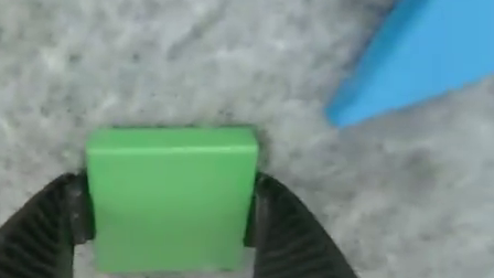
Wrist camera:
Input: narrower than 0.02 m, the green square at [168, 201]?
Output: No.
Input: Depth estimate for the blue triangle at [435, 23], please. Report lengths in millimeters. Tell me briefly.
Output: From the viewpoint of this photo, the blue triangle at [435, 23] is 90 mm away.
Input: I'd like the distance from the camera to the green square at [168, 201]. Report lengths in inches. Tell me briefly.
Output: The depth of the green square at [168, 201] is 4.2 in.
